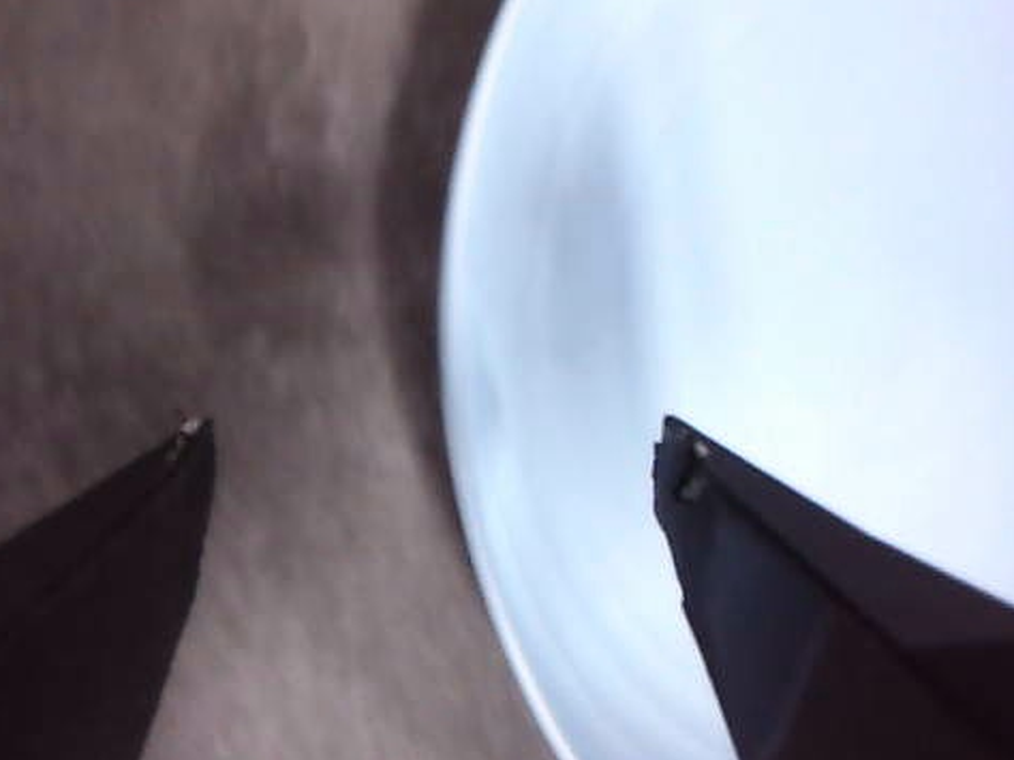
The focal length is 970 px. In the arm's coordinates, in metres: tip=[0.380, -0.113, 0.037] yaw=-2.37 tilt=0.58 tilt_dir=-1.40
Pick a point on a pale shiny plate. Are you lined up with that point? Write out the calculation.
Pale shiny plate: pixel (777, 185)
Where the gripper would land: (386, 470)
Gap right in the image ~ 0.069 m
Gap up in the image ~ 0.047 m
Image right, in the arm's axes = (cos(yaw), sin(yaw)) = (cos(-2.37), sin(-2.37)) = (-0.717, -0.697)
Image up, in the arm's axes = (-sin(yaw), cos(yaw)) = (0.697, -0.717)
Move = gap right * image right + gap up * image up = 0.069 * (-0.717, -0.697) + 0.047 * (0.697, -0.717) = (-0.017, -0.082) m
New position = tip + move = (0.380, -0.113) + (-0.017, -0.082) = (0.363, -0.195) m
Distance to move = sqrt((-0.017)**2 + (-0.082)**2) = 0.084 m
Lined up (within 0.02 m)? 0.084 >= 0.02, so no
